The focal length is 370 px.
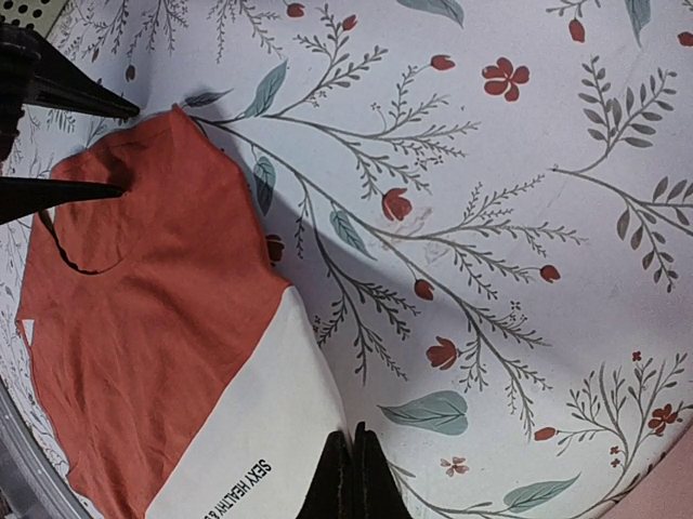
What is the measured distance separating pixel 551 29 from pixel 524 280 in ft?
0.30

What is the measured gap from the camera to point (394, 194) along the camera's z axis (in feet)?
0.42

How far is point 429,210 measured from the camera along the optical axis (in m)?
0.12

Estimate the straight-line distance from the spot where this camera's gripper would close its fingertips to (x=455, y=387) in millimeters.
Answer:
50

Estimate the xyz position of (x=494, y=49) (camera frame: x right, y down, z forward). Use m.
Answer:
(0.052, -0.074, 0.111)

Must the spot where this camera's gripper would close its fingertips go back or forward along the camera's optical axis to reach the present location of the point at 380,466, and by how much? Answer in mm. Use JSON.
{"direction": "back", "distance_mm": 21}

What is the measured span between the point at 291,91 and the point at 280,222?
0.05 meters

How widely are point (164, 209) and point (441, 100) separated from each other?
0.436ft

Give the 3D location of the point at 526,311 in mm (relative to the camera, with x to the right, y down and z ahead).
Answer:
(61, 19, 115)

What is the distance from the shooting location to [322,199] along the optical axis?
0.14 metres

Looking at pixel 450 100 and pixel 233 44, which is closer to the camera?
pixel 450 100

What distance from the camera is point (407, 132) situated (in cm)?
12.4

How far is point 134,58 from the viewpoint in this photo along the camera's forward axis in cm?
17.0

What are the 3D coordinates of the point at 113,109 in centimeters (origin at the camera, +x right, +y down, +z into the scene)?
(-11.8, -7.4, 15.0)

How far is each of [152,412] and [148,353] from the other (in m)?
0.04

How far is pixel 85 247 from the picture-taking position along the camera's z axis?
0.620 ft

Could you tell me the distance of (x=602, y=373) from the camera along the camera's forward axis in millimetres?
106

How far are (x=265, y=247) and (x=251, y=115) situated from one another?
5.7 cm

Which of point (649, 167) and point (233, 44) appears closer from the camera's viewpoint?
point (649, 167)

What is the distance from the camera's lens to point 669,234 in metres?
0.10

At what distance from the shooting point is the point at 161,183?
0.16 metres

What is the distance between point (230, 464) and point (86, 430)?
0.491 ft

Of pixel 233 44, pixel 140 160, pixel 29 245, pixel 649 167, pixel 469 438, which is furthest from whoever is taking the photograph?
pixel 29 245

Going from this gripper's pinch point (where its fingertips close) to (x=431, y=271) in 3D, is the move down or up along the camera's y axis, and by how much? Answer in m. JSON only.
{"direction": "up", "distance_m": 0.047}

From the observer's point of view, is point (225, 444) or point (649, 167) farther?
point (225, 444)

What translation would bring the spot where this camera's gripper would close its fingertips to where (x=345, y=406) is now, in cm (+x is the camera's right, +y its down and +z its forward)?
(-0.2, 0.8, 4.7)

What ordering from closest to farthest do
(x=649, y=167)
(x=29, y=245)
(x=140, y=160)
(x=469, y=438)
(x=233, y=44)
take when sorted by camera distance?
1. (x=649, y=167)
2. (x=469, y=438)
3. (x=233, y=44)
4. (x=140, y=160)
5. (x=29, y=245)
